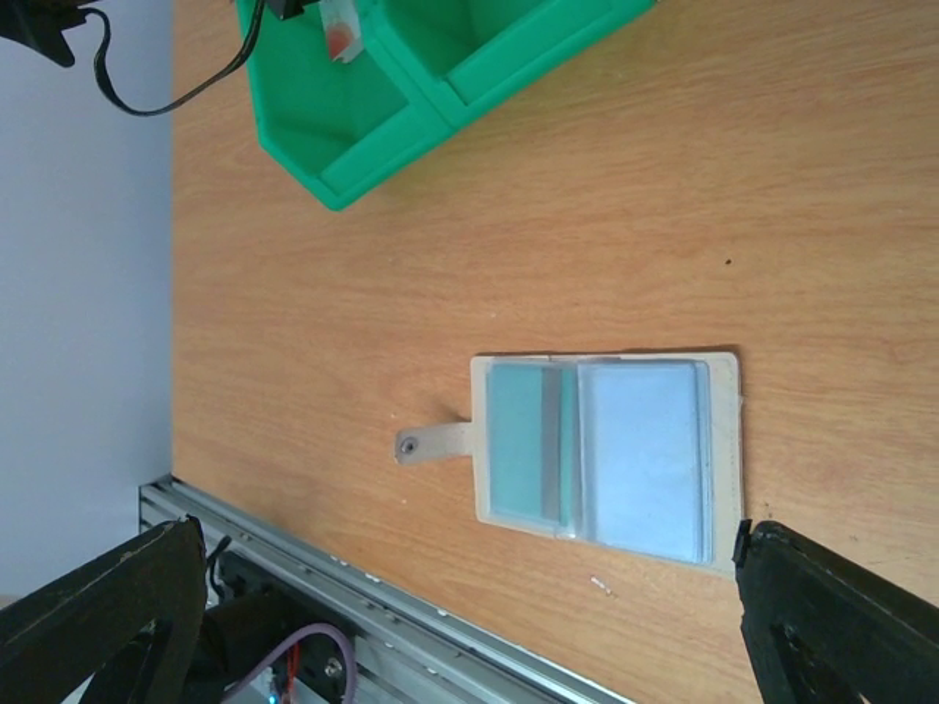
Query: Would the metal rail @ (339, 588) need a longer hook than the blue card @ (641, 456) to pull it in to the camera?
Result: yes
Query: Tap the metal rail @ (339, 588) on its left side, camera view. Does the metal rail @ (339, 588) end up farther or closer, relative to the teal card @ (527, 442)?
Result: closer
